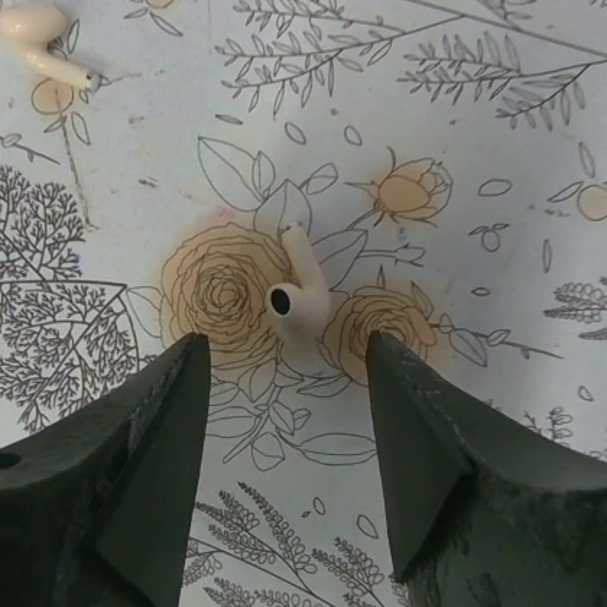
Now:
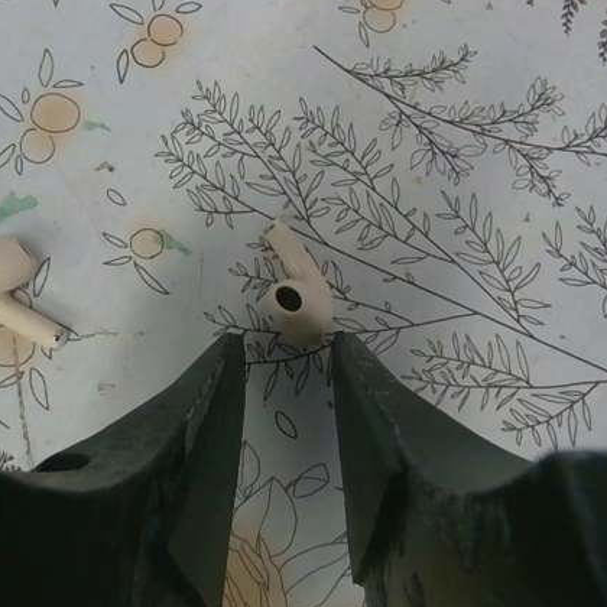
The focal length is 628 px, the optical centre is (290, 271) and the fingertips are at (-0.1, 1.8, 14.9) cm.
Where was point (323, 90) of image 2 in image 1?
out of view
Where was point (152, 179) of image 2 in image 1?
out of view
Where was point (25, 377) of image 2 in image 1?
[68, 121]
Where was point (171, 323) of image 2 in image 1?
[186, 59]
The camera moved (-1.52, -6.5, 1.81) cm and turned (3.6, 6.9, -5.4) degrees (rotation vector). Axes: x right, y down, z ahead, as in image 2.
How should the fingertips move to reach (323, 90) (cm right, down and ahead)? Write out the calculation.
Match in image 1: out of view, so can't triangulate
Depth ≈ 16.7 cm
Right of the camera = (x − centre x) × depth / focal length = (323 − 290) × 16.7 / 628 = 0.9 cm
Down from the camera = (y − centre y) × depth / focal length = (90 − 271) × 16.7 / 628 = -4.8 cm
From the fingertips = (right, down, depth) − fingertips = (0.9, -4.8, 16.7) − (-0.1, 1.8, 14.9) = (1.0, -6.6, 1.8) cm
Between the fingers? no
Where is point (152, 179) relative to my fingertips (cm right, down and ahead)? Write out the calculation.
Match in image 1: out of view, so can't triangulate
Depth ≈ 16.2 cm
Right of the camera = (x − centre x) × depth / focal length = (152 − 290) × 16.2 / 628 = -3.6 cm
Down from the camera = (y − centre y) × depth / focal length = (179 − 271) × 16.2 / 628 = -2.4 cm
From the fingertips = (right, down, depth) − fingertips = (-3.6, -2.4, 16.2) − (-0.1, 1.8, 14.9) = (-3.5, -4.2, 1.3) cm
Between the fingers? no
